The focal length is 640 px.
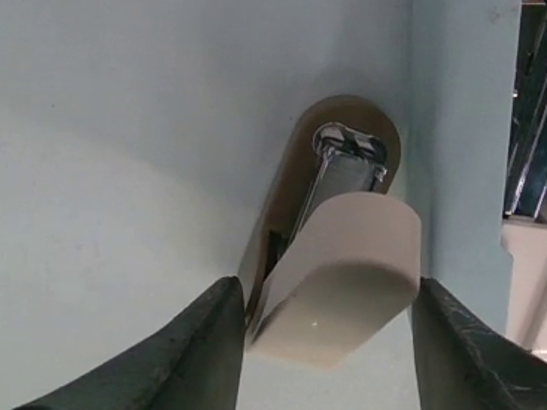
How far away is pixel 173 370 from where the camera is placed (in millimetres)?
90

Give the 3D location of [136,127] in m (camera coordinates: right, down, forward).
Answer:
(-0.033, -0.019, 0.160)

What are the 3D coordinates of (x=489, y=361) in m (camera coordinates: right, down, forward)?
(0.031, 0.022, 0.089)

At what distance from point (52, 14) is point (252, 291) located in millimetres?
82

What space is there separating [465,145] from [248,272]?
0.235 feet

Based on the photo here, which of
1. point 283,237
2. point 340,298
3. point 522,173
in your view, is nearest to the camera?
point 340,298

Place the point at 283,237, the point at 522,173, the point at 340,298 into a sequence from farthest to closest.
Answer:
1. the point at 283,237
2. the point at 522,173
3. the point at 340,298

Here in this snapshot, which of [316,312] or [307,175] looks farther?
[307,175]

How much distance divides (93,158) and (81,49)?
0.027 metres

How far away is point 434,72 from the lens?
0.444 ft

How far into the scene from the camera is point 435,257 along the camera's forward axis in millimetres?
149

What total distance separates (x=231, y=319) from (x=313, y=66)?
0.066 m

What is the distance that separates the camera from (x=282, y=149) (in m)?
0.164

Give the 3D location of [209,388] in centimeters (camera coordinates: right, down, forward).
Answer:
(-1.0, 3.0, 10.6)

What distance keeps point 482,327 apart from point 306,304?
0.036 meters

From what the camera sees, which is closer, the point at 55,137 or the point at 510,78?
the point at 510,78

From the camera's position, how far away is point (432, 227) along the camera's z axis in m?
0.147

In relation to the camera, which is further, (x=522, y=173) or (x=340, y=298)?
(x=522, y=173)

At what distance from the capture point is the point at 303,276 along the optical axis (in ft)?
0.393

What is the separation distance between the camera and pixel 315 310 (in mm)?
128

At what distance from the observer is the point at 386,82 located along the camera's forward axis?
0.159 meters

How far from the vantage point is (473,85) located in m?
0.131

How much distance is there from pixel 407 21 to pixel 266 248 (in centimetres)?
6.7
